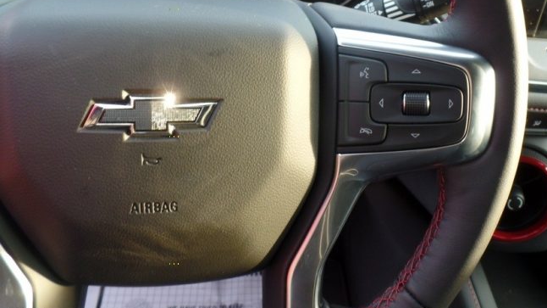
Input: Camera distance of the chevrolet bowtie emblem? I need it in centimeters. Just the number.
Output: 48.9
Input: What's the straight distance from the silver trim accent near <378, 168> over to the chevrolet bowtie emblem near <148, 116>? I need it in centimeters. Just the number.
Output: 13.0
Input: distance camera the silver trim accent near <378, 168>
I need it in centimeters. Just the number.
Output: 52.0
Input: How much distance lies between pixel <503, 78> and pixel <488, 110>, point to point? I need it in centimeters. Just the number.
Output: 2.0
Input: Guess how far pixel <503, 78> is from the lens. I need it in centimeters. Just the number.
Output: 51.8
